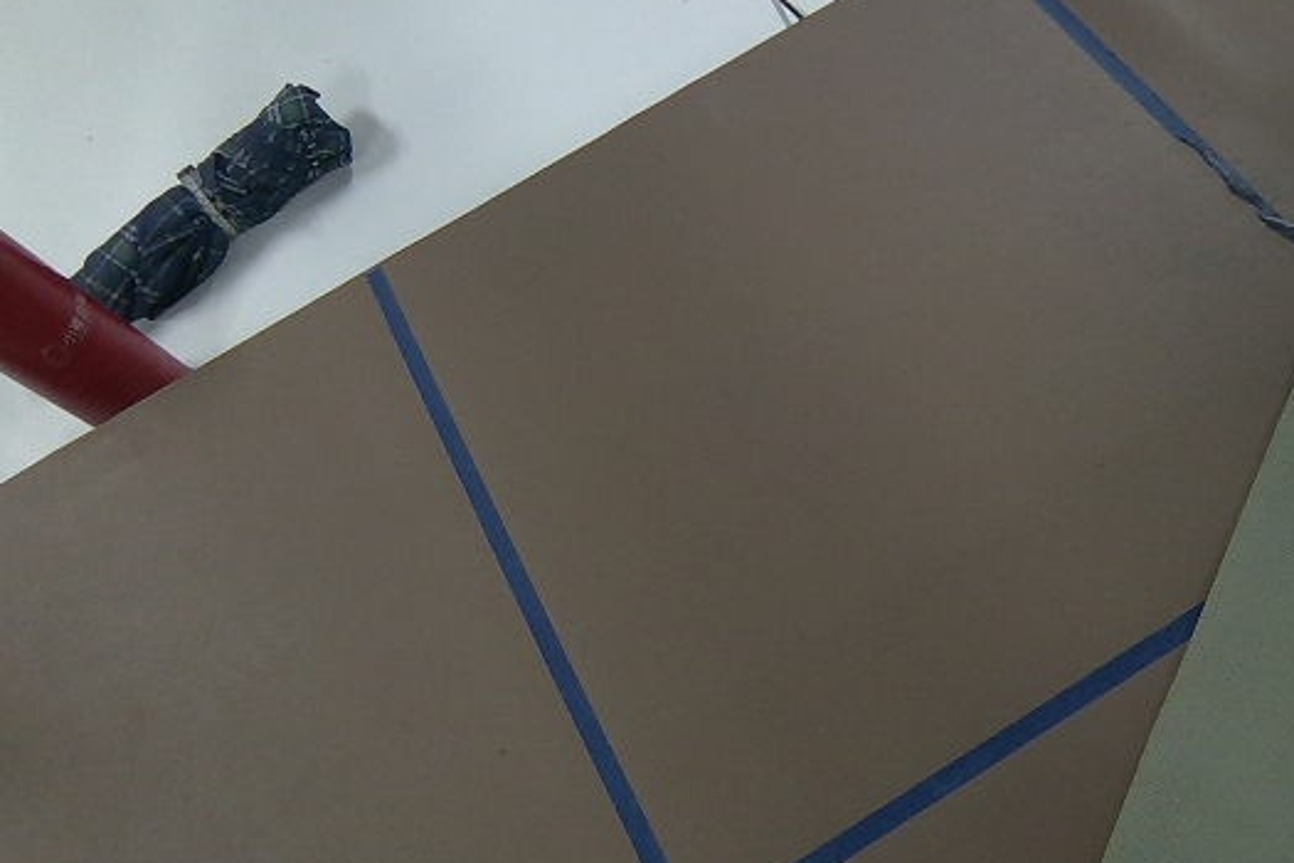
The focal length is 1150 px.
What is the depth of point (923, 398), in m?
0.551
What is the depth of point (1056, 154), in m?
0.595
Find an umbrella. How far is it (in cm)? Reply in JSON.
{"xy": [237, 188], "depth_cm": 78.4}
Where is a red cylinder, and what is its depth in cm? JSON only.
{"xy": [67, 348], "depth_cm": 65.3}
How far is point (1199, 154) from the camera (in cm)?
58.1
